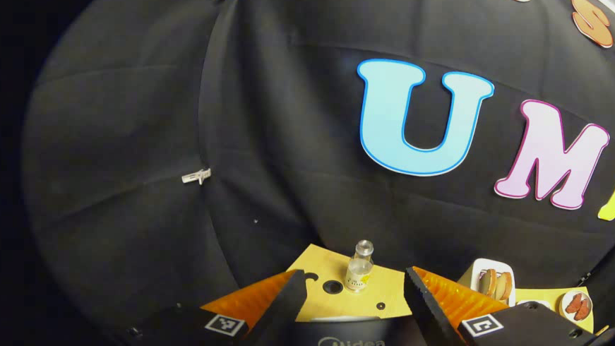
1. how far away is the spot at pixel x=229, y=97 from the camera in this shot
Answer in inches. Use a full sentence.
The range from the camera to the spot at pixel x=229, y=97 is 26.2 inches.
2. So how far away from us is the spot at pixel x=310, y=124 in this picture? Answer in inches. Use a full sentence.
Looking through the camera, the spot at pixel x=310, y=124 is about 23.1 inches away.
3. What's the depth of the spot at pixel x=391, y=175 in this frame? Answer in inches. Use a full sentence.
The range from the camera to the spot at pixel x=391, y=175 is 21.2 inches.
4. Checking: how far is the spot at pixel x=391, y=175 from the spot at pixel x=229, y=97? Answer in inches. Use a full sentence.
Going straight from the spot at pixel x=391, y=175 to the spot at pixel x=229, y=97 covers 22.1 inches.
